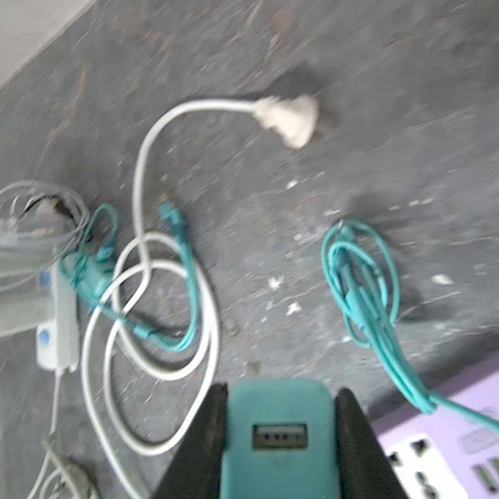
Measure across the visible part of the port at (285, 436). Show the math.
Actual size ≈ 1.2 cm
Opposite edges: (252, 437), (307, 436)
Size in pixels = √((307 − 252)² + (437 − 436)²) = 55 px
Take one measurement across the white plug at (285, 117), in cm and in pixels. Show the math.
Actual size ≈ 2.8 cm
Opposite edges: (285, 99), (285, 143)
Size in pixels = 143 − 99 = 44 px
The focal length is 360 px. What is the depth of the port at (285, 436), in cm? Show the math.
Depth = focal length × actual size ÷ size in pixels = 360 × 1.2 ÷ 55 = 7.9 cm
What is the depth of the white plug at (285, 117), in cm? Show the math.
Depth = focal length × actual size ÷ size in pixels = 360 × 2.8 ÷ 44 = 22.9 cm
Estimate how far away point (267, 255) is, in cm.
29.3
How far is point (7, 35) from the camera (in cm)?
52.2
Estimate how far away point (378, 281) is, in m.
0.23
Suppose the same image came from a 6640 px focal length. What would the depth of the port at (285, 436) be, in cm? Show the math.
Depth = focal length × actual size ÷ size in pixels = 6640 × 1.2 ÷ 55 = 144.9 cm
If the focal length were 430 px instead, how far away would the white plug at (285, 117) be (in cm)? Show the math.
Depth = focal length × actual size ÷ size in pixels = 430 × 2.8 ÷ 44 = 27.4 cm
